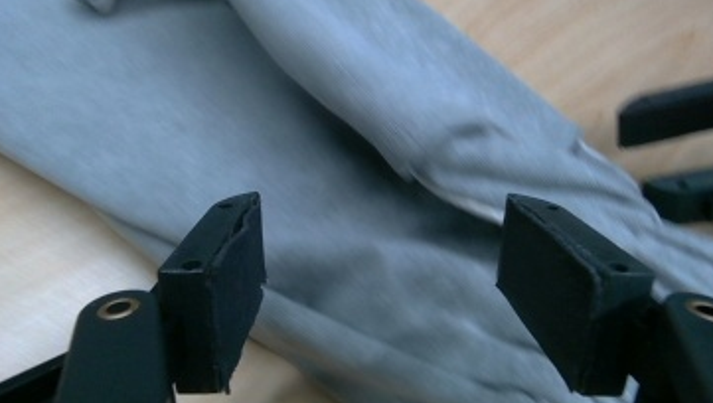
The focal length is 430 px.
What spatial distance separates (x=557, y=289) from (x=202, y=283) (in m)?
0.063

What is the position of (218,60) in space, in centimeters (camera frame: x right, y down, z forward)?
(-6.4, -6.6, 19.6)

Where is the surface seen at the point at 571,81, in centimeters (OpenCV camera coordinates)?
(12.0, -6.7, 24.3)

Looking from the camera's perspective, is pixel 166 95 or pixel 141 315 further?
pixel 166 95

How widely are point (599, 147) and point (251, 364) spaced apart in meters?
0.194

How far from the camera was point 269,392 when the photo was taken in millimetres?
133

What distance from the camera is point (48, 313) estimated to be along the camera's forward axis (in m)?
0.132

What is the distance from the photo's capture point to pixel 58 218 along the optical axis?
0.148m

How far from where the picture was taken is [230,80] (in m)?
0.193

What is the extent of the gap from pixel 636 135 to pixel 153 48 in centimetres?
21.8

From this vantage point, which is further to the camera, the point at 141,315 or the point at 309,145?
the point at 309,145

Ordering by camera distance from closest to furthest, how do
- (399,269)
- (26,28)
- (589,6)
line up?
1. (399,269)
2. (26,28)
3. (589,6)

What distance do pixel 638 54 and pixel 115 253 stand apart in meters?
0.310

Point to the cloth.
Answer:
(356, 220)

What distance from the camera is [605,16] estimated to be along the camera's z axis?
0.947 feet

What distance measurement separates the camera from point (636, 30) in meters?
0.287

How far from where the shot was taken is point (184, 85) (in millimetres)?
187

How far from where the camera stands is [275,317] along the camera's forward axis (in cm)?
12.6
